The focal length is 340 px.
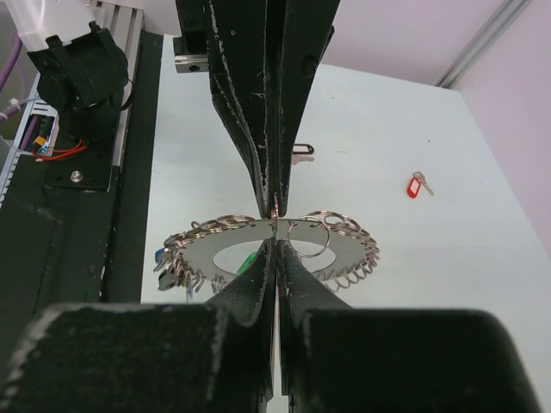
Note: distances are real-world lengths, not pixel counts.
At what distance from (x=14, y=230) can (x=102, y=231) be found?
0.294 ft

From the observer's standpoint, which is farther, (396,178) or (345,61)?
(345,61)

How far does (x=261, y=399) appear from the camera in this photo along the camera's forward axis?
0.08 m

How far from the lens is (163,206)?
0.45 meters

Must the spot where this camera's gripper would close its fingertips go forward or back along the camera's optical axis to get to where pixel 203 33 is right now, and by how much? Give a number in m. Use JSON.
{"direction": "forward", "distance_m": 0.022}

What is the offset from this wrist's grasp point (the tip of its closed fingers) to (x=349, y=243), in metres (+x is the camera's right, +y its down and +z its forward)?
(0.047, 0.006, 0.071)

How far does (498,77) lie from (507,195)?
26.7 cm

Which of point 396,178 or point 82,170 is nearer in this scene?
point 82,170

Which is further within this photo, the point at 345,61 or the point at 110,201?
the point at 345,61

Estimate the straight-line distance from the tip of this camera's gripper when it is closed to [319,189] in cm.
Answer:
39.8

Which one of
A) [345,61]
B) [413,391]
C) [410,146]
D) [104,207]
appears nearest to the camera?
[413,391]

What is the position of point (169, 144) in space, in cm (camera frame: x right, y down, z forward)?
(-16.3, -9.5, 49.8)

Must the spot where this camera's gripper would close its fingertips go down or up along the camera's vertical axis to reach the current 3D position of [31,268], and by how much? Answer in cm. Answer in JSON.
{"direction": "down", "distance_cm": 4.7}

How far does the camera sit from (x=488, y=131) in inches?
29.54

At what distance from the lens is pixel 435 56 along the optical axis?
80.0cm

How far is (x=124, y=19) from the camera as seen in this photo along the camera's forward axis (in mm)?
610

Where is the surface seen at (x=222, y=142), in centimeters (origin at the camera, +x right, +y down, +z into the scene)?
(-8.9, -10.4, 52.9)

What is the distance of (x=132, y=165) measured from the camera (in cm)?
46.8

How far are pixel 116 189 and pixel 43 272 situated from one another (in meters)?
0.13

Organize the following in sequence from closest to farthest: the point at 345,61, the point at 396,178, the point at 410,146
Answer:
the point at 396,178 < the point at 410,146 < the point at 345,61

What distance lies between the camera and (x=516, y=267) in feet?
1.91

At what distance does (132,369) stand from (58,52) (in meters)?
0.40

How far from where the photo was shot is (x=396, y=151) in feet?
2.12

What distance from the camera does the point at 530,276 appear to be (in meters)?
0.58

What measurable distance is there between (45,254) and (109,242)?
0.215 feet

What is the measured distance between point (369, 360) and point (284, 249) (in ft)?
0.32

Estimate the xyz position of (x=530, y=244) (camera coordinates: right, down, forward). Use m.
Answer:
(0.470, 0.068, 0.623)
